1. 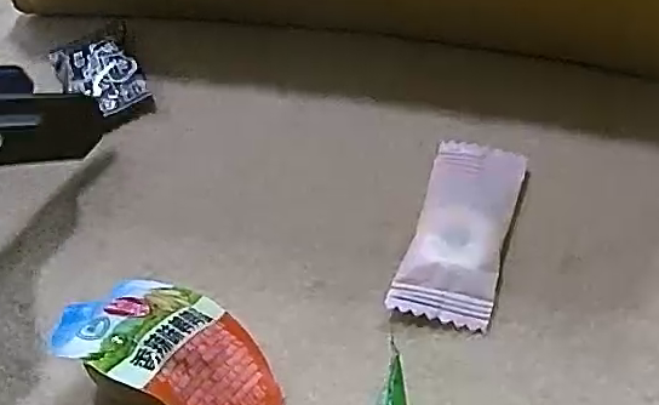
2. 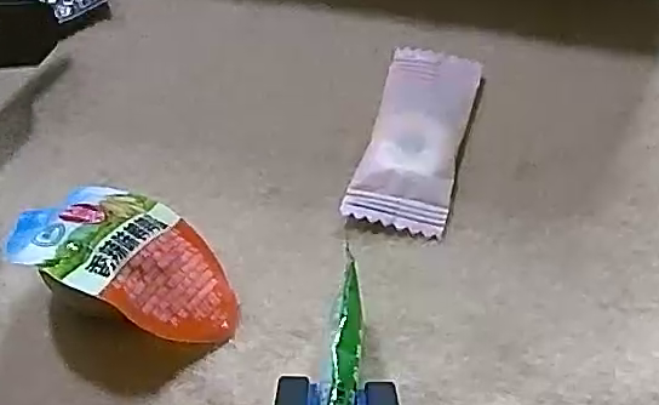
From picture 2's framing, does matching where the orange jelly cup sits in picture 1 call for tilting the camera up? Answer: Yes.
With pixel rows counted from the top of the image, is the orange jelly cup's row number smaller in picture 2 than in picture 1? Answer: Yes.
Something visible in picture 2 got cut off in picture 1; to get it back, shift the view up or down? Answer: Down.
